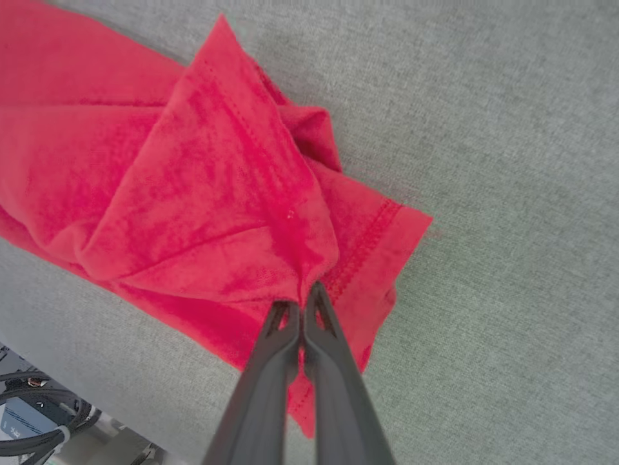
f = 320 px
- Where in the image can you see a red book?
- I don't see a red book.
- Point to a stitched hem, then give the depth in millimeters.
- (369, 245), 118 mm
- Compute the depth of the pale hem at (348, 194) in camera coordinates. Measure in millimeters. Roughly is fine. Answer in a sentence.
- I can't see the pale hem here.
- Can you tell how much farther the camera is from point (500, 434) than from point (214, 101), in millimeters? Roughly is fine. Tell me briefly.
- 27 mm.
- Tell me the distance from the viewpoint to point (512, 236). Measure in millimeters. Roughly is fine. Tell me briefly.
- About 131 mm.
